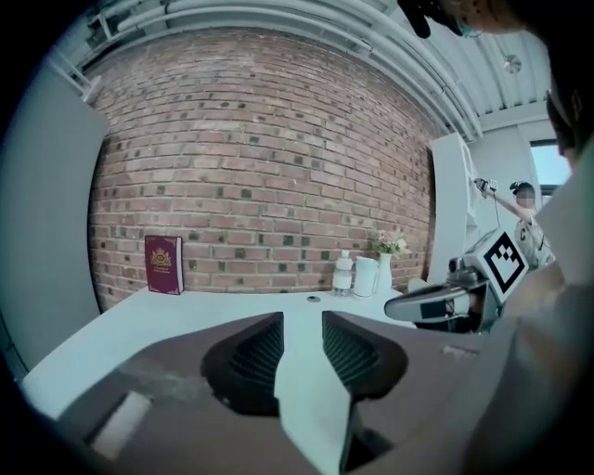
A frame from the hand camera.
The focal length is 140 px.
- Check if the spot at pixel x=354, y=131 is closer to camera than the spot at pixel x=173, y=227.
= No.
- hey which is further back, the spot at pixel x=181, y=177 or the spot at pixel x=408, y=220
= spot at pixel x=408, y=220
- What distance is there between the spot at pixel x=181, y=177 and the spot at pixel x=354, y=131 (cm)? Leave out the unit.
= 84.6
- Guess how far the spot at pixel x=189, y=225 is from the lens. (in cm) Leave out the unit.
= 45.4
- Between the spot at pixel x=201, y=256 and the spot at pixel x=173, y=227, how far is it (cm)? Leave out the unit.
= 16.4
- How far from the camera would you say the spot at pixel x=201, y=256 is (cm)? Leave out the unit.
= 47.8
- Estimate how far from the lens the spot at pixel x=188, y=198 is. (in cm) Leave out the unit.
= 44.1
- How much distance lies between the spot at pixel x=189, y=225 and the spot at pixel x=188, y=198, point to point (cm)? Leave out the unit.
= 10.8
